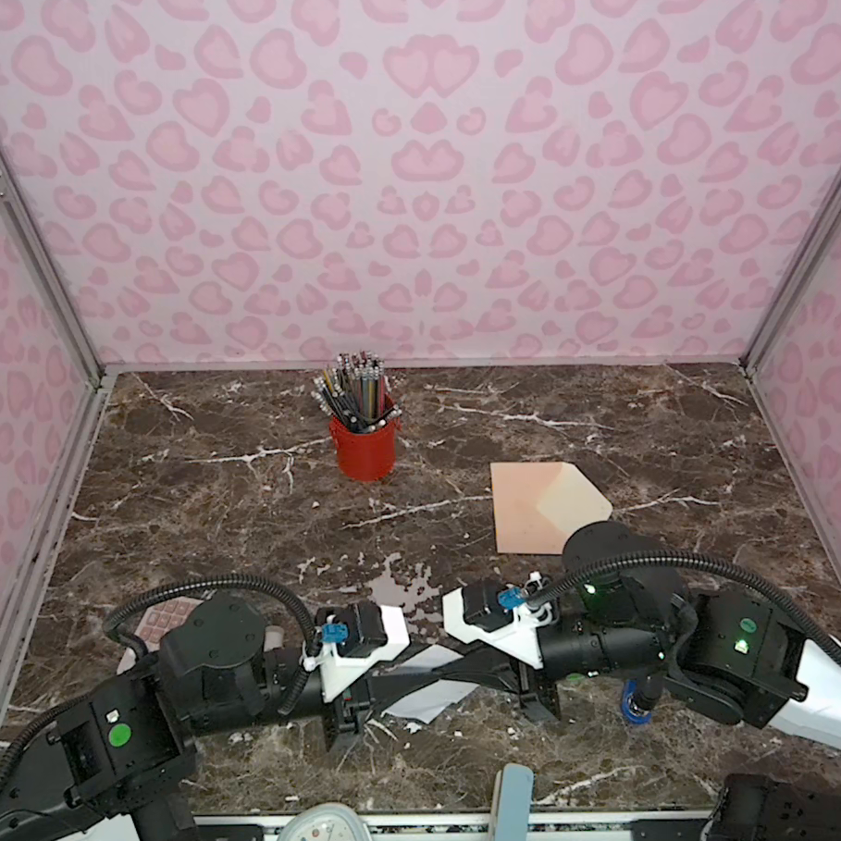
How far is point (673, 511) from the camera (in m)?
1.040
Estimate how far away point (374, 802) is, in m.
0.789
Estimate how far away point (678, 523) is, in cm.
102.3
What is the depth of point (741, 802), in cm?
66.5
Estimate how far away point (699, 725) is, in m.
0.843
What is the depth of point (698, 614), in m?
0.526
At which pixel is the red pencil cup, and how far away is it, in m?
(361, 463), 1.086 m
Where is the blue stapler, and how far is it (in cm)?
(635, 716), 84.4 cm
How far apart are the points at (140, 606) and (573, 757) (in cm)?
60.9
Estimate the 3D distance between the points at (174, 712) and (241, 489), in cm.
56.8
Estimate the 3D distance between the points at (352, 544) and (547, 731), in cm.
35.6
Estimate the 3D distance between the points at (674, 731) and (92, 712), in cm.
67.2
